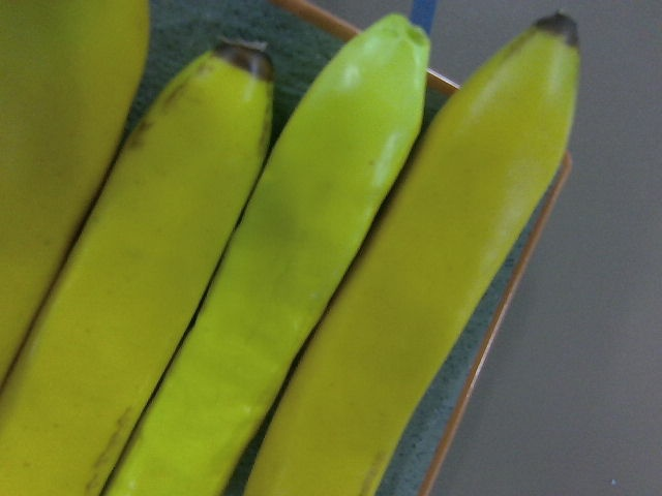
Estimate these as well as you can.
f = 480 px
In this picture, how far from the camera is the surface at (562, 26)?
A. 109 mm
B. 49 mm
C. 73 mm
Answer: A
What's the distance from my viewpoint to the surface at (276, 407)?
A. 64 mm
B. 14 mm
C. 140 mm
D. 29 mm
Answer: C
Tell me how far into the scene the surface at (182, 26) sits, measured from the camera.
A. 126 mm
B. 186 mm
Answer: A
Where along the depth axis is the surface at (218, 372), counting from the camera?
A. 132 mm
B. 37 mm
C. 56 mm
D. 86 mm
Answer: A
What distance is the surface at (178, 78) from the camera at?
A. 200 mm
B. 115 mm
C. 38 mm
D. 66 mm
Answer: B
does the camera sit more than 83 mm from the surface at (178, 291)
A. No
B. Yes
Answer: B
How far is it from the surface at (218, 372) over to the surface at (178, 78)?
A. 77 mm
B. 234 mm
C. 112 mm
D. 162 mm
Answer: A
